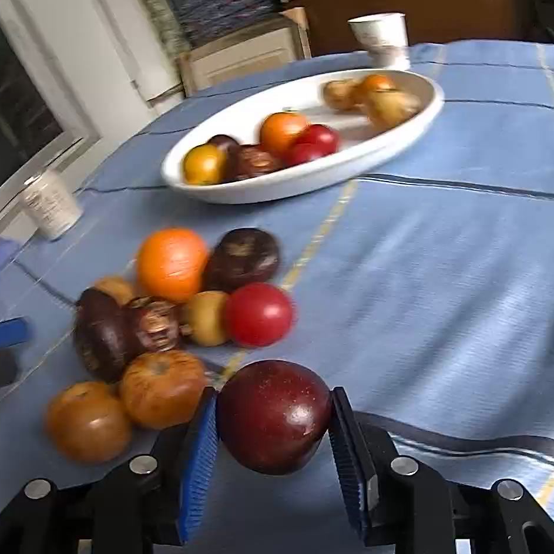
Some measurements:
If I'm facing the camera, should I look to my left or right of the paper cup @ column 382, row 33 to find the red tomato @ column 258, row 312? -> right
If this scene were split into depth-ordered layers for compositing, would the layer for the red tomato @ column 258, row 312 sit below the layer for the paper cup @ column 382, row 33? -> no
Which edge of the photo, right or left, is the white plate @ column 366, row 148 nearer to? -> right
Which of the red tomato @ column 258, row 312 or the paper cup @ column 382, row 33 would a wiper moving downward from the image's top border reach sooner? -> the paper cup
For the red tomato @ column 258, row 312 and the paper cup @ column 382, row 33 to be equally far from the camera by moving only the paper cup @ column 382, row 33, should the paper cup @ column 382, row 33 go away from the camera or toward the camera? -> toward the camera
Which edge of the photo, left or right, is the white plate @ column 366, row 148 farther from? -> left
